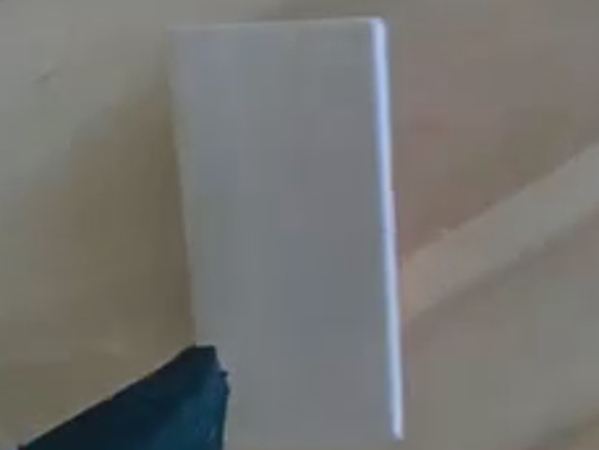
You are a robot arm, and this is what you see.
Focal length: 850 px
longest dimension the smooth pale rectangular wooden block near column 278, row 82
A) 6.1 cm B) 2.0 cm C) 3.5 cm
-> A) 6.1 cm
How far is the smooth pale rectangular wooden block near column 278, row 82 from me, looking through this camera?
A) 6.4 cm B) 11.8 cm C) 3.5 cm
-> B) 11.8 cm
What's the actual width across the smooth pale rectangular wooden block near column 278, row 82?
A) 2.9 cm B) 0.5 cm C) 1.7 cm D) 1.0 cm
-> A) 2.9 cm
